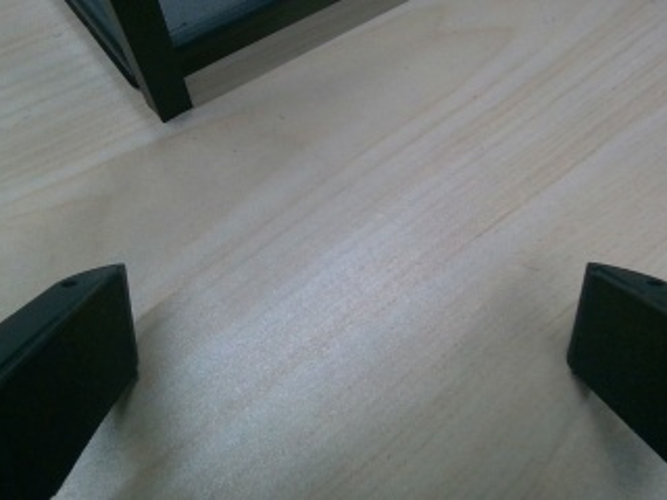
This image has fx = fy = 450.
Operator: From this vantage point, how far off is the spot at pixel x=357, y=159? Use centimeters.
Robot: About 15.3 centimeters
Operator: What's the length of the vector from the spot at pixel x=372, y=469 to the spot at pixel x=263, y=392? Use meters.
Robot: About 0.033 meters
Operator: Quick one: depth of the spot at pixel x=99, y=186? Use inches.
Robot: About 5.6 inches
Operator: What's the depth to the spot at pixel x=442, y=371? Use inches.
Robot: About 4.8 inches
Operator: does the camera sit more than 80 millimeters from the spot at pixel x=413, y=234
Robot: Yes
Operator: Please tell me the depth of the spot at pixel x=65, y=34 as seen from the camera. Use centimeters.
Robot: About 17.6 centimeters
